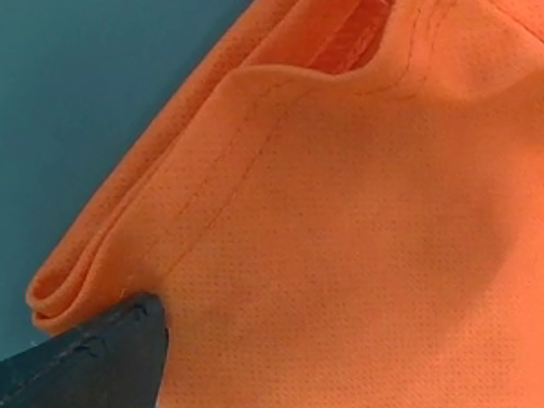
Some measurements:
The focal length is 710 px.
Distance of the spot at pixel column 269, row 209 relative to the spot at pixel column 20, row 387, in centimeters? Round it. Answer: 7 cm
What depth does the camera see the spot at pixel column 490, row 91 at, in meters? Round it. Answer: 0.16 m
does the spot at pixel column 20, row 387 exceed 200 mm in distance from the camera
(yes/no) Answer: no
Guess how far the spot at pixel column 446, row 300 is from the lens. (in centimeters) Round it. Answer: 17 cm
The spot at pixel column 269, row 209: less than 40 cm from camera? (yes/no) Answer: yes
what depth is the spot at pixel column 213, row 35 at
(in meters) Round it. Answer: 0.15 m
